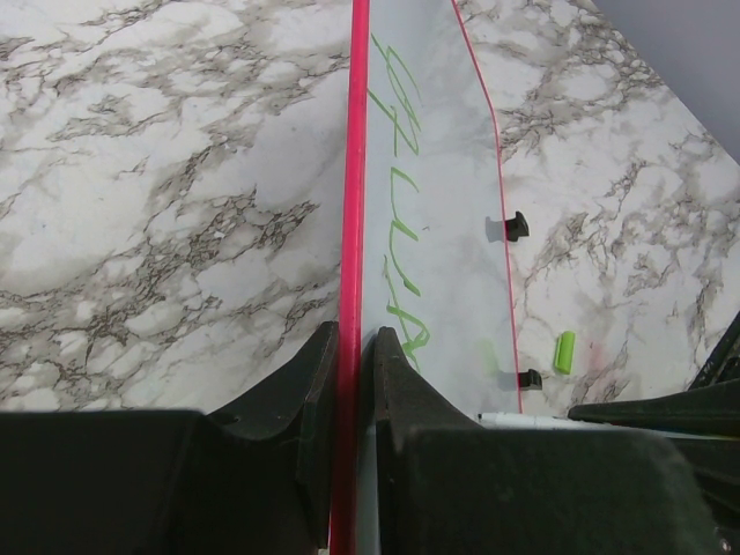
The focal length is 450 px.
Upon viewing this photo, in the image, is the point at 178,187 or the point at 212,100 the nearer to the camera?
the point at 178,187

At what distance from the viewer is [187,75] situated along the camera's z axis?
1.347 ft

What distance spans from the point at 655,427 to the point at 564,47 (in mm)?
556

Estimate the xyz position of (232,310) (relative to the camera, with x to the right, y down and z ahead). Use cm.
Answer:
(-11.0, 2.1, 35.5)

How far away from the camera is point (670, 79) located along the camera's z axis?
64.7cm

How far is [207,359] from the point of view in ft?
1.11

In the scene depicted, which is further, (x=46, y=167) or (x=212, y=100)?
(x=212, y=100)

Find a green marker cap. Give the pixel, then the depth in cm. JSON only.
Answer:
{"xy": [564, 352], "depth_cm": 43.1}

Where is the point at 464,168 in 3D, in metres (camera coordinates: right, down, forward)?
(0.061, -0.077, 0.302)

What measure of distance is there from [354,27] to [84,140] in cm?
29.5

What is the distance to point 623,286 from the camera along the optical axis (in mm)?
488

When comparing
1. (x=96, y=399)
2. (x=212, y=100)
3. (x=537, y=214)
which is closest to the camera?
(x=96, y=399)

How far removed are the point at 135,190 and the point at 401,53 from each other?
25.6cm

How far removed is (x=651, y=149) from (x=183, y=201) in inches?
22.34

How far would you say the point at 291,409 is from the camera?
80 mm

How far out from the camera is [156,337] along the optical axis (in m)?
0.33

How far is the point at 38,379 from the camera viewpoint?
30.2cm

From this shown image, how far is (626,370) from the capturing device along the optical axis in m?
0.45
